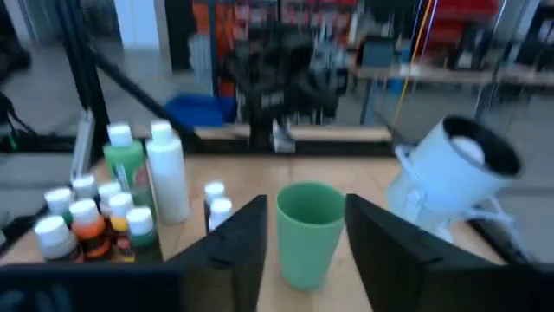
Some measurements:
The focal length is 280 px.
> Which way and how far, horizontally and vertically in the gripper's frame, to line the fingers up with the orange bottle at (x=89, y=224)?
In the gripper's own frame, pointing the fingers straight at the orange bottle at (x=89, y=224) calls for a shift of 9.4in to the left and 5.4in down.
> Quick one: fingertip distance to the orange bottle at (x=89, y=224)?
The orange bottle at (x=89, y=224) is located 13.3in from the end effector's fingertips.
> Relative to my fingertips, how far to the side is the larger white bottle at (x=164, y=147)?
The left-right offset of the larger white bottle at (x=164, y=147) with respect to the end effector is 6.8in to the left.
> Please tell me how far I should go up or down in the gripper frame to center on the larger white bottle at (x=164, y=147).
The up/down offset of the larger white bottle at (x=164, y=147) from the tool axis, in the gripper's own frame, is 2.8in down.
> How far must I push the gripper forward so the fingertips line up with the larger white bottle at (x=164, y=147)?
The axial distance from the jaws to the larger white bottle at (x=164, y=147) is 11.3in.
